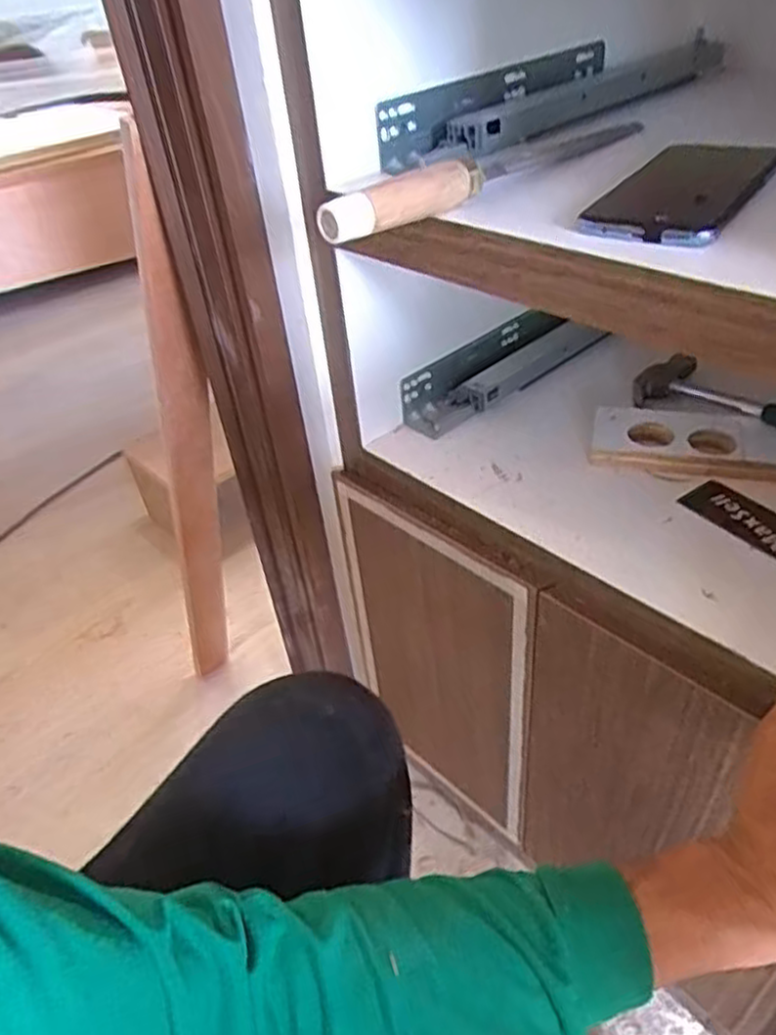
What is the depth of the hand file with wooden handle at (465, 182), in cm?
45.5
